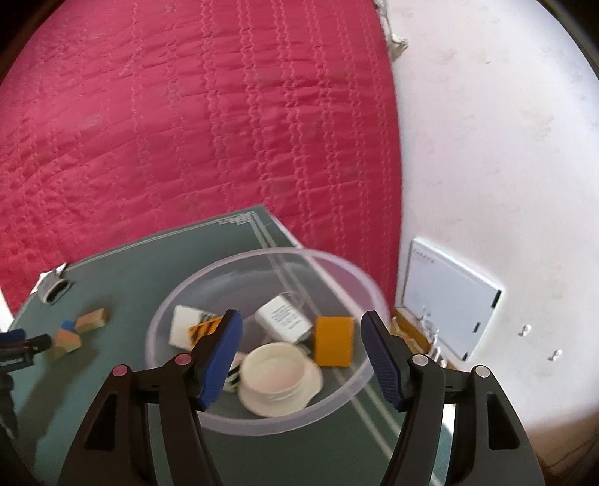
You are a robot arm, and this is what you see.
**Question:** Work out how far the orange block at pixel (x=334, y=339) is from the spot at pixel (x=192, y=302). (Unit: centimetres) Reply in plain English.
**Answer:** They're about 17 cm apart.

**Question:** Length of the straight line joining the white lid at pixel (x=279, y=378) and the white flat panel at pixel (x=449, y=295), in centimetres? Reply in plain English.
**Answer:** Straight line: 74 cm.

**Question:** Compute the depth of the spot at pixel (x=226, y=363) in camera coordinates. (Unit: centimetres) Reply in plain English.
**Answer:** Roughly 9 cm from the viewpoint.

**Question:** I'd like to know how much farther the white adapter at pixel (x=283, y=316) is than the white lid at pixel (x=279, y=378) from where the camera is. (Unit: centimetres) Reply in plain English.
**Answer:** Around 5 cm deeper.

